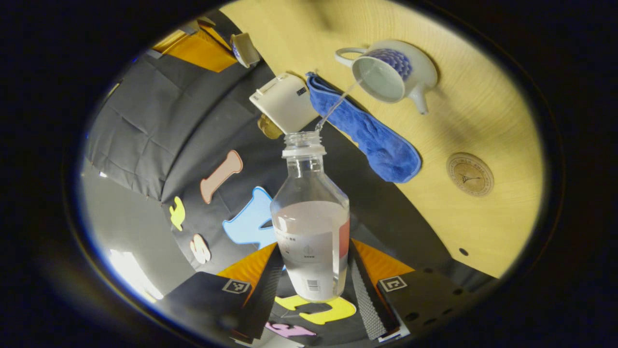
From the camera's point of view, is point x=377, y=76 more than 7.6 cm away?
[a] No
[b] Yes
[b]
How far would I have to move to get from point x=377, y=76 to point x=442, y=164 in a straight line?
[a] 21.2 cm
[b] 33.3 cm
[a]
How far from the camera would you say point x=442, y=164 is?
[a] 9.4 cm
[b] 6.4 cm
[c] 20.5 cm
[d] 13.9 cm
[c]
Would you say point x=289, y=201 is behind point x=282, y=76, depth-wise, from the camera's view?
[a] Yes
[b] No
[b]
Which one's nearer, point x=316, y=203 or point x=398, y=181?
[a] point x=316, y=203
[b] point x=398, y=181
[a]
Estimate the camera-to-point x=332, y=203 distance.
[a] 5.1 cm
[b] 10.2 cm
[b]
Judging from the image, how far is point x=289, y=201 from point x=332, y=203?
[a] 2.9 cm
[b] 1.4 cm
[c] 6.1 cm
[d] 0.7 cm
[a]
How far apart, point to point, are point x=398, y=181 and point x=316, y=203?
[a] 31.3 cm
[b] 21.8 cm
[a]
